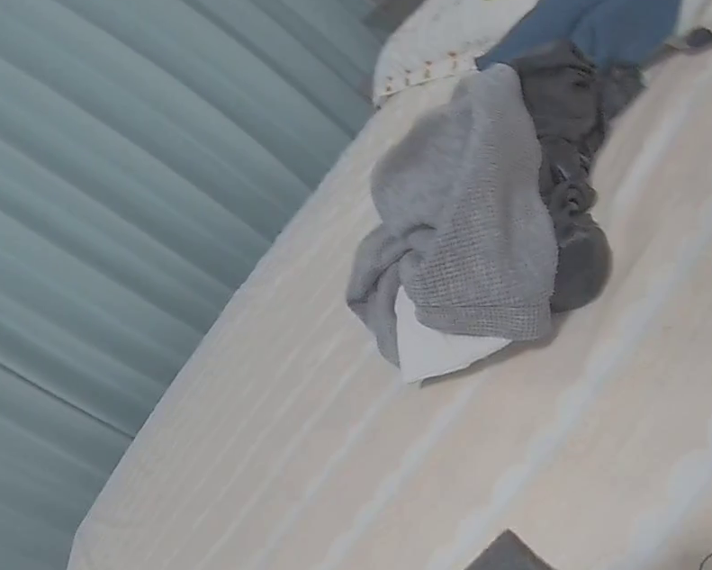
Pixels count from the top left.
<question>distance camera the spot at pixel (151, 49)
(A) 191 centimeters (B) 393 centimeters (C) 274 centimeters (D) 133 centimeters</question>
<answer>(D) 133 centimeters</answer>
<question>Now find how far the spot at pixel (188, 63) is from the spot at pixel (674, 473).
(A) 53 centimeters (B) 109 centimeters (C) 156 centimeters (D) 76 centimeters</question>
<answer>(C) 156 centimeters</answer>
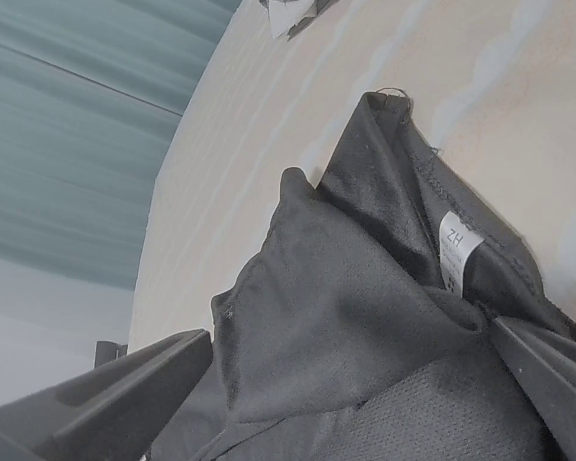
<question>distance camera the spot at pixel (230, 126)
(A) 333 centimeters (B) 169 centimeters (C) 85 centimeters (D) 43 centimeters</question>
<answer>(D) 43 centimeters</answer>
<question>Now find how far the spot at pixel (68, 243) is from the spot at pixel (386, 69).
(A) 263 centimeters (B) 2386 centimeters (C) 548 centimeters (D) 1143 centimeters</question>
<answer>(A) 263 centimeters</answer>
